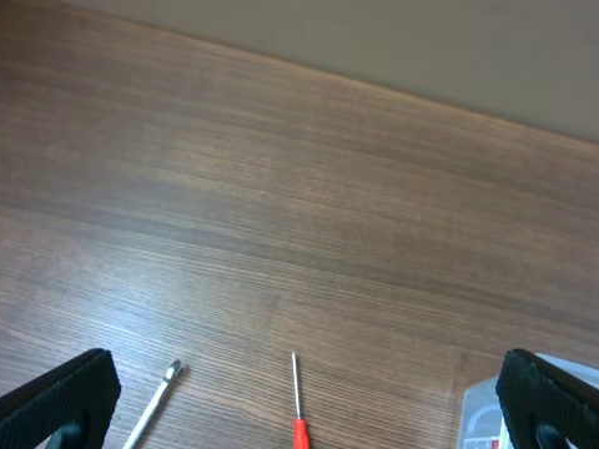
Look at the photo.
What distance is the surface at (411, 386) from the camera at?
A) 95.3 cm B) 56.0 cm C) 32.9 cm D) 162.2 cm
C)
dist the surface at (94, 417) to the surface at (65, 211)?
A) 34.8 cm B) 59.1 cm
A)
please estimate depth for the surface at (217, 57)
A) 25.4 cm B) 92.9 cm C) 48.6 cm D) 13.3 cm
C)
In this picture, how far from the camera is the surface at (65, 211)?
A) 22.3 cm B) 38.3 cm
B)
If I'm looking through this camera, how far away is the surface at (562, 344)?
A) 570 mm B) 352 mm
B)
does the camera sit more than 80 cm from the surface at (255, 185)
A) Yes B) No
B)
